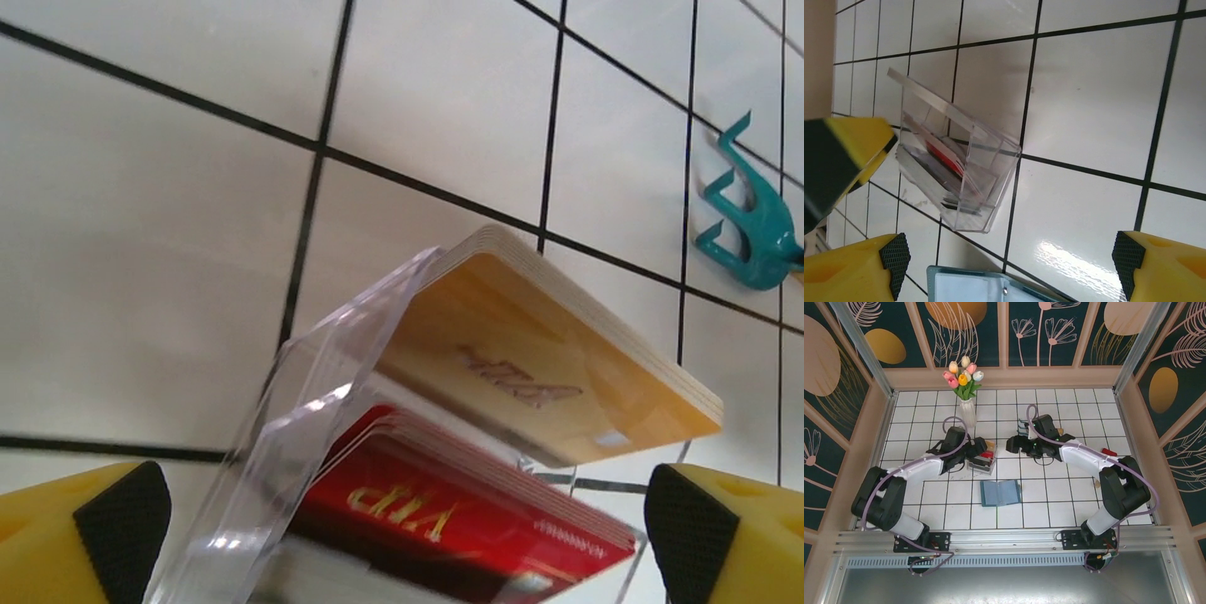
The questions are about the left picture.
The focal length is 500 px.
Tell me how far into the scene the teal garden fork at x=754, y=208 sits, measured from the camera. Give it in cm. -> 28.3 centimetres.
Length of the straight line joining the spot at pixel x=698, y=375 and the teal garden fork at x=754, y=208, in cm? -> 10.8 centimetres.
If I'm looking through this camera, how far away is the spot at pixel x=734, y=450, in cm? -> 26.4 centimetres.
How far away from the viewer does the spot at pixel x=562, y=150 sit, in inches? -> 8.6 inches.
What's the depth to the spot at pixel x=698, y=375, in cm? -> 25.5 centimetres.
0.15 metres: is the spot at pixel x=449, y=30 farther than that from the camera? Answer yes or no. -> Yes.
